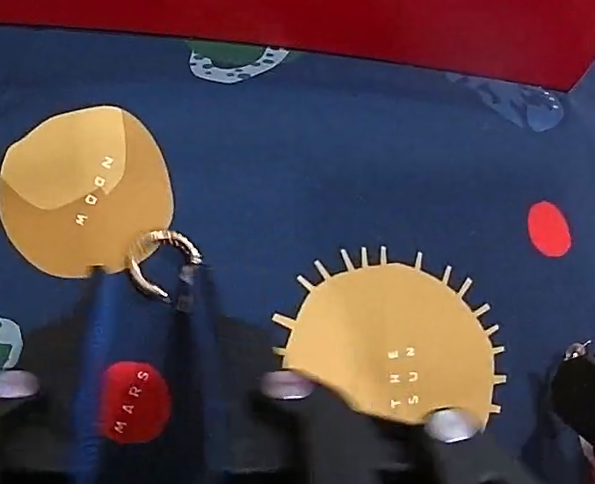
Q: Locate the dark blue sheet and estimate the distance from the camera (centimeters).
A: <323, 132>, 16cm
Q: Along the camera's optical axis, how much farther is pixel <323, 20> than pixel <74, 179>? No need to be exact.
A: That's about 3cm.
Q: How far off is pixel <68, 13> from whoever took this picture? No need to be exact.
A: It's about 15cm away.
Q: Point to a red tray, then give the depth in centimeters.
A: <271, 8>, 16cm
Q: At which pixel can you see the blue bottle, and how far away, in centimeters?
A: I don't see any blue bottle in this image.
